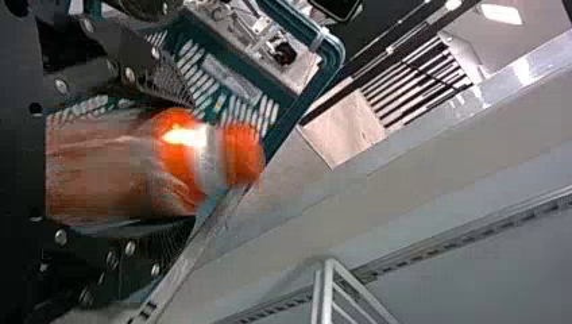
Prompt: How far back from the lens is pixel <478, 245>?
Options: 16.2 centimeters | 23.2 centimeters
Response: 23.2 centimeters

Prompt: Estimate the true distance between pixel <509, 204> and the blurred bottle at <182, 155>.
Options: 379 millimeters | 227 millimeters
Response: 227 millimeters

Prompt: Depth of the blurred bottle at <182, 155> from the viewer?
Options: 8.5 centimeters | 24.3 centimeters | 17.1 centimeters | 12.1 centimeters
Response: 17.1 centimeters

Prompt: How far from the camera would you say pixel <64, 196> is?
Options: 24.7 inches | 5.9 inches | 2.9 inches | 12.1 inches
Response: 5.9 inches

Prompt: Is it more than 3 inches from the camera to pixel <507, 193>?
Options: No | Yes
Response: Yes

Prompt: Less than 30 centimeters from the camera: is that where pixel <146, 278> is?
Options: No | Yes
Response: Yes

